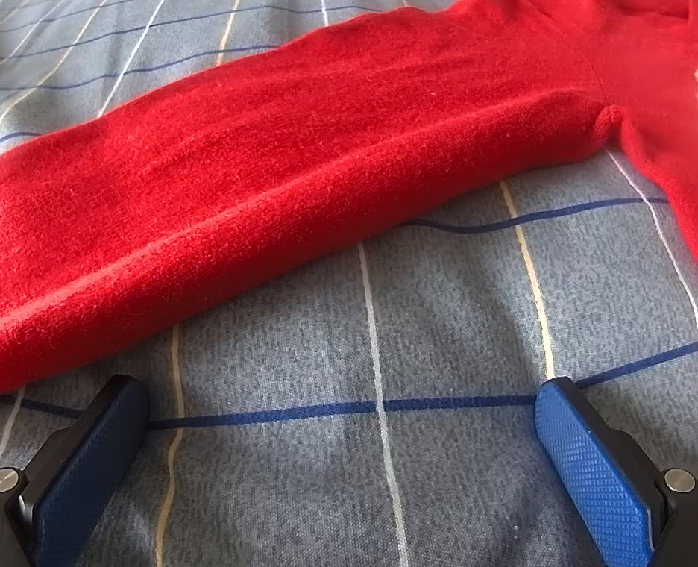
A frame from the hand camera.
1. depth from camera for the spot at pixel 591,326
103 mm
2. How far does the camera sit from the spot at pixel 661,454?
82 mm
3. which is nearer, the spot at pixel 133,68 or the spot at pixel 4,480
the spot at pixel 4,480
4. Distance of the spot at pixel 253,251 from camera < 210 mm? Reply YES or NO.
YES
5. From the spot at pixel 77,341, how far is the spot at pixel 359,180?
74 mm
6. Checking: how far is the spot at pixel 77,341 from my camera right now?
84 mm
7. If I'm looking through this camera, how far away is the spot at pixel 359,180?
109 mm
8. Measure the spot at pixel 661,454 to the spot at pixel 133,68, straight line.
238 mm
